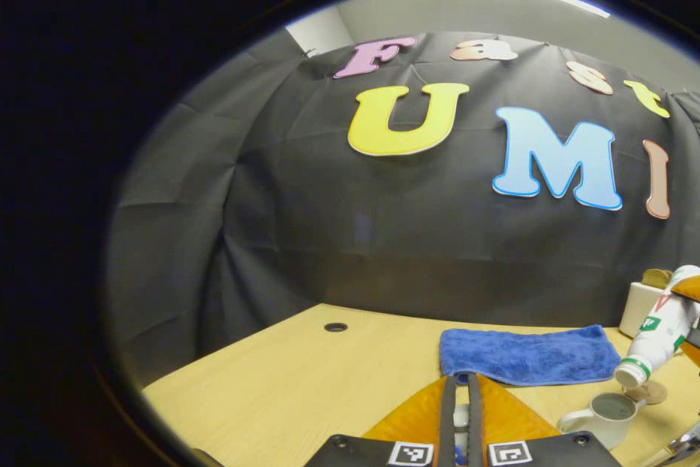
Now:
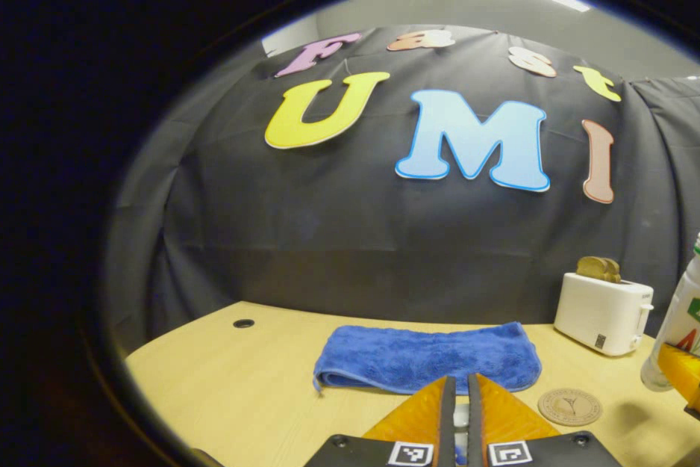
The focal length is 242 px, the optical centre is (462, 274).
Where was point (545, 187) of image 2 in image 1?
[618, 206]
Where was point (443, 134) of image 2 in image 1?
[531, 154]
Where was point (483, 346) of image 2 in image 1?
[576, 344]
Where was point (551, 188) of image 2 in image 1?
[622, 207]
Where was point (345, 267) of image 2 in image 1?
[443, 274]
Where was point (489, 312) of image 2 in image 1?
[567, 316]
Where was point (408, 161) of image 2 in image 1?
[503, 178]
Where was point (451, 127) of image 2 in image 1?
[537, 147]
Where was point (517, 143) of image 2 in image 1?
[594, 165]
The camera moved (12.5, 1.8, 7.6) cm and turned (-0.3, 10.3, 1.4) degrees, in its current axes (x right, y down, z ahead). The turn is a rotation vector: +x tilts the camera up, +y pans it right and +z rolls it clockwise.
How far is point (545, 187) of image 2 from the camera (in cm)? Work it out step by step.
Same point in image 1: (618, 206)
Lens distortion: too large to triangulate
Estimated depth ≈ 59.2 cm
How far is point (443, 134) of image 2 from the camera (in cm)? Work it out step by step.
Same point in image 1: (531, 154)
Lens distortion: too large to triangulate
Estimated depth ≈ 53.0 cm
